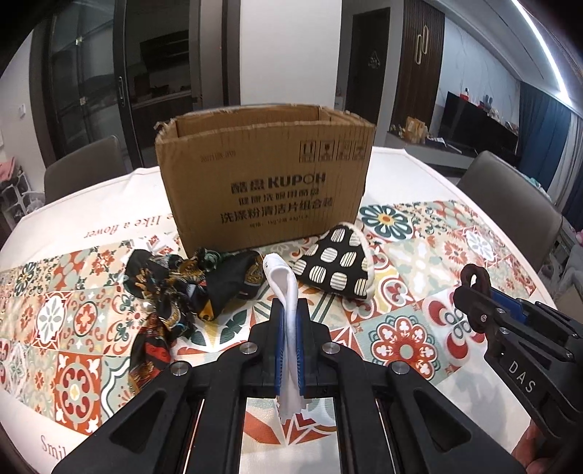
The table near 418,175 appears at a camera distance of 493 millimetres.
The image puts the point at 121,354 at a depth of 165 millimetres.
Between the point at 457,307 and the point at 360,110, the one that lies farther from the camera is the point at 360,110.
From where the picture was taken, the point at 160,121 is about 2407 millimetres away.
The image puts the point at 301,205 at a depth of 255 millimetres.
